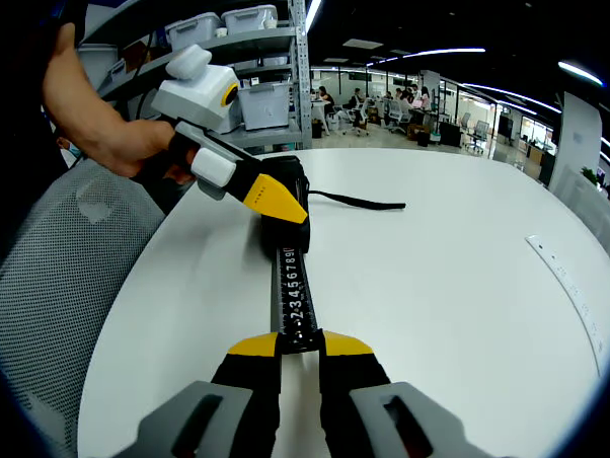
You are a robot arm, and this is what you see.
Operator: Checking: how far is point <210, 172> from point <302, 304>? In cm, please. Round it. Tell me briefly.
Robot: Approximately 12 cm.
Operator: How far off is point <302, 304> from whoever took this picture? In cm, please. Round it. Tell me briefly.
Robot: 13 cm, roughly.
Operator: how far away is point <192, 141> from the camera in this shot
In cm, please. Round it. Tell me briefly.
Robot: Close to 15 cm.
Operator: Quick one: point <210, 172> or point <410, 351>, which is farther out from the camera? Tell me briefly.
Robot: Point <210, 172> is further away.
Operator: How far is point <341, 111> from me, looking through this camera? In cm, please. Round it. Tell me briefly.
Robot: That's 401 cm.
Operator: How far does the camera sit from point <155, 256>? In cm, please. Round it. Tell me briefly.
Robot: It's roughly 22 cm from the lens.
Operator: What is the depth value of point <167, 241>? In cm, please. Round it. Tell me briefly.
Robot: Somewhere near 25 cm.
